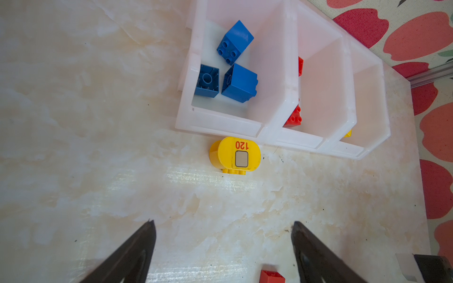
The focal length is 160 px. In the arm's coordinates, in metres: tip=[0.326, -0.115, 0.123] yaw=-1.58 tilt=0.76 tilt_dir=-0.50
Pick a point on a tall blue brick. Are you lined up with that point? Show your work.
Tall blue brick: pixel (206, 89)
Spot straight below the gripper: (184, 199)
Error right in the picture ≈ 0.020 m
Error up in the picture ≈ 0.130 m
Picture right, in the arm's axes = (cos(yaw), sin(yaw)) = (cos(-1.58), sin(-1.58)) = (-0.009, -1.000)
Picture up, in the arm's axes = (-sin(yaw), cos(yaw)) = (1.000, -0.009)
Move = error right × picture right + error up × picture up = 0.020 × (-0.009, -1.000) + 0.130 × (1.000, -0.009) = (0.130, -0.021) m
New position = tip + move = (0.326, -0.115) + (0.130, -0.021) = (0.456, -0.136) m
Distance to move = √(0.130² + (-0.021)²) = 0.132 m
Lined up (within 0.02 m)? 0.132 ≥ 0.02, so no
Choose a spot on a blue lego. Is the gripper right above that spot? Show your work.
Blue lego: pixel (238, 37)
Spot straight below the gripper: (184, 199)
Error right in the picture ≈ 0.058 m
Error up in the picture ≈ 0.202 m
Picture right, in the arm's axes = (cos(yaw), sin(yaw)) = (cos(-1.58), sin(-1.58)) = (-0.009, -1.000)
Picture up, in the arm's axes = (-sin(yaw), cos(yaw)) = (1.000, -0.009)
Move = error right × picture right + error up × picture up = 0.058 × (-0.009, -1.000) + 0.202 × (1.000, -0.009) = (0.201, -0.060) m
New position = tip + move = (0.326, -0.115) + (0.201, -0.060) = (0.527, -0.175) m
Distance to move = √(0.201² + (-0.060)²) = 0.210 m
Lined up (within 0.02 m)? 0.210 ≥ 0.02, so no
